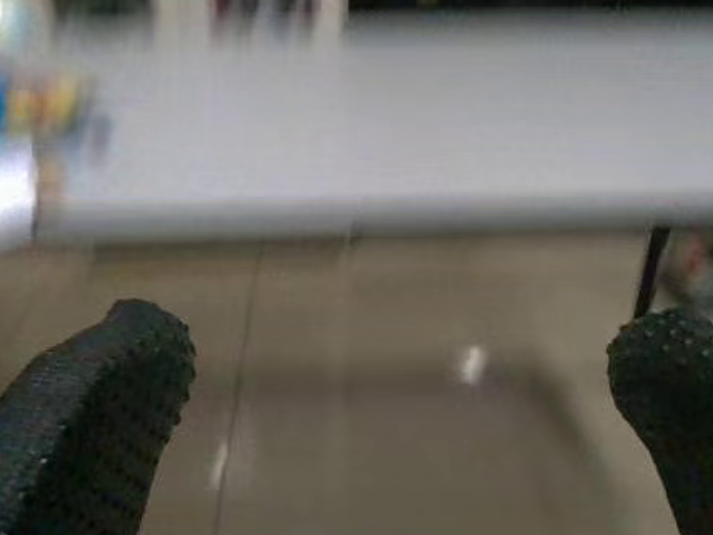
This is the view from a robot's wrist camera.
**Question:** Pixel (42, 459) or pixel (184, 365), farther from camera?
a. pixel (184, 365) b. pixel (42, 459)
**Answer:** a

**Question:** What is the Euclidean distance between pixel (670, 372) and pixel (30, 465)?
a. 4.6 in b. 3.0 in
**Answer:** b

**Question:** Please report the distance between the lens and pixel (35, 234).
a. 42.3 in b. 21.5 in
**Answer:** b

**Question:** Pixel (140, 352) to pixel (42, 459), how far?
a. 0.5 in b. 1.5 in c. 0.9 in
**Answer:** c

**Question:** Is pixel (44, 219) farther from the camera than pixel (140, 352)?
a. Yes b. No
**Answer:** a

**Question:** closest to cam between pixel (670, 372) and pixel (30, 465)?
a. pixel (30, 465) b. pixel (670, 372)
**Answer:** a

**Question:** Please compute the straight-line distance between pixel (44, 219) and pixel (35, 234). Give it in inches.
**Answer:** 0.6 in.

